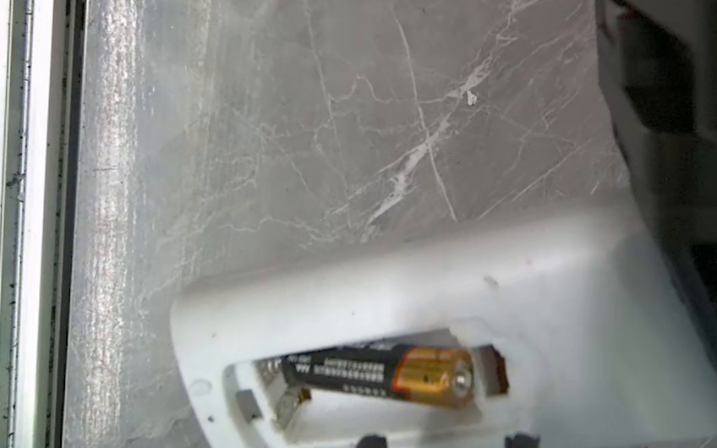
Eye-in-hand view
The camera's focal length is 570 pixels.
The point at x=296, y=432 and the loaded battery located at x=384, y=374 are 3 cm apart.
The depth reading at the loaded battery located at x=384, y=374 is 12 cm.
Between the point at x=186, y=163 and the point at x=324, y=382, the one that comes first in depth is the point at x=324, y=382.
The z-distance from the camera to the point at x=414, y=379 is 11 cm.
